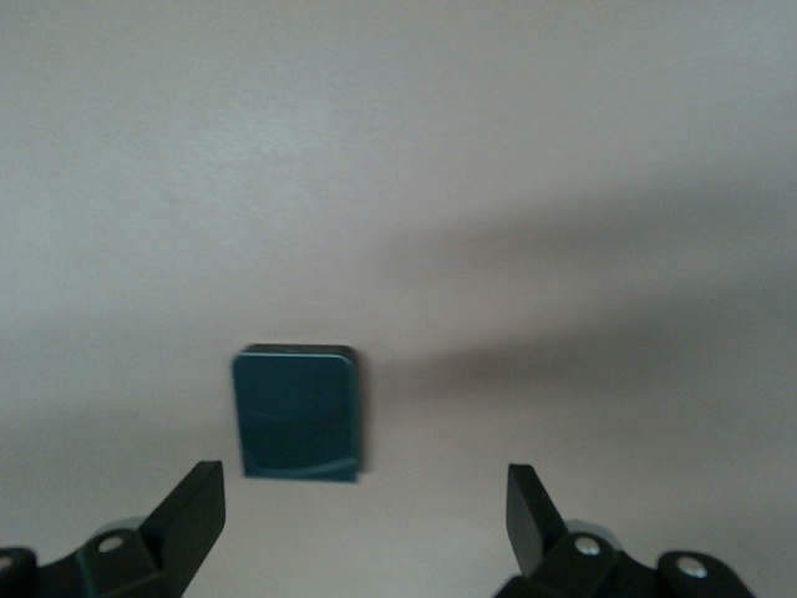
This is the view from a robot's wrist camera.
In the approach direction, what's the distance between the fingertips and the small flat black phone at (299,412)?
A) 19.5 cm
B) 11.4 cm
B
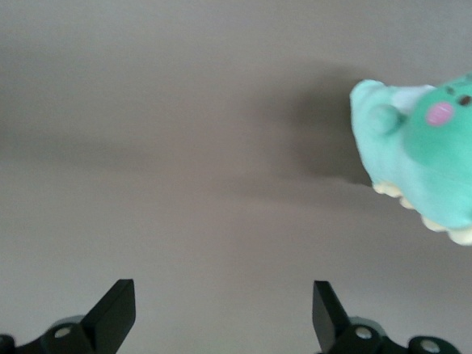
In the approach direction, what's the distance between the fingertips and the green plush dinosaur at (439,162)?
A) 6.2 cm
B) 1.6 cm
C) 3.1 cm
A
